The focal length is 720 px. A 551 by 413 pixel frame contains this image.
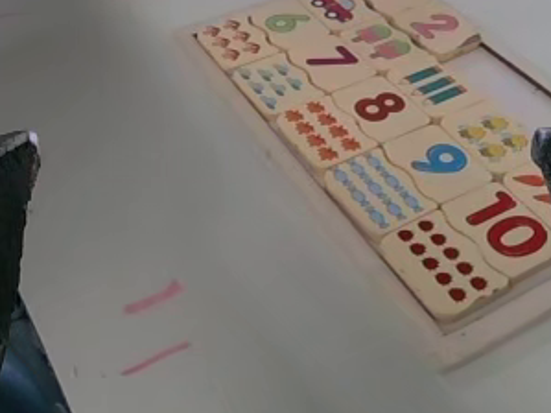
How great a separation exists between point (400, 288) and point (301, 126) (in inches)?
3.26

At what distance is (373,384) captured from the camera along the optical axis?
224mm

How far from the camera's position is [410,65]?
32.0 cm

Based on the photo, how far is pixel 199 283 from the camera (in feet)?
0.813

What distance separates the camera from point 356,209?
26.5cm

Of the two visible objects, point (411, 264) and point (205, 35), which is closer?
point (411, 264)

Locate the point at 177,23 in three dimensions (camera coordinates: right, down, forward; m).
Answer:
(-0.049, -0.091, 0.350)

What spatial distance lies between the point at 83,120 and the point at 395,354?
160 millimetres

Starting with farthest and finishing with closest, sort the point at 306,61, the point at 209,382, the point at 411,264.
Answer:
the point at 306,61 → the point at 411,264 → the point at 209,382

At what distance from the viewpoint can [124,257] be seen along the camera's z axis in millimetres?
255

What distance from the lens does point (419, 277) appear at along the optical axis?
24.6 cm

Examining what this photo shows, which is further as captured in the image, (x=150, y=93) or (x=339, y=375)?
(x=150, y=93)

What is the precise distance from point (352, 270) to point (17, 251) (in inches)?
6.57

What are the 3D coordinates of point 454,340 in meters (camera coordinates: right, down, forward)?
(0.054, 0.040, 0.233)

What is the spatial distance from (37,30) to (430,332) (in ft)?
0.783

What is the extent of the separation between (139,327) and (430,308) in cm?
9.3

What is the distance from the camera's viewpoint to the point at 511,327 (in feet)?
0.775

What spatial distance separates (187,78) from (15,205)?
9.21 inches

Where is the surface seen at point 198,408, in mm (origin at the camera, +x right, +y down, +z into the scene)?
(-23, 58, 218)

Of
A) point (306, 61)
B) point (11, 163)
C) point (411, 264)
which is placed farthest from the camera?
point (306, 61)

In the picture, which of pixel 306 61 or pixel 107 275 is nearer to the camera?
pixel 107 275

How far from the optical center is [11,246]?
0.092 m

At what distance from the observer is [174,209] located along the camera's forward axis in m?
0.269
